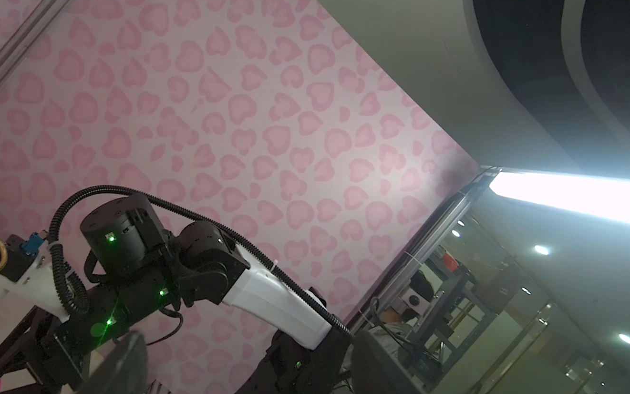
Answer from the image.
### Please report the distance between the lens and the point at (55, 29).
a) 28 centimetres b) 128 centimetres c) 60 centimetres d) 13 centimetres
c

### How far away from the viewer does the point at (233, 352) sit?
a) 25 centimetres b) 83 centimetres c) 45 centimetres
b

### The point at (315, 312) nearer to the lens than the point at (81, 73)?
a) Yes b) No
a

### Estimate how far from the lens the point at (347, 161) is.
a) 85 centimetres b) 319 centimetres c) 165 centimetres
a

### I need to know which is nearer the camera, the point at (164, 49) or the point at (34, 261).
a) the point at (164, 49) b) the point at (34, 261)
b

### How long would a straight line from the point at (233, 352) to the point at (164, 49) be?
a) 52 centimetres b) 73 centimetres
b

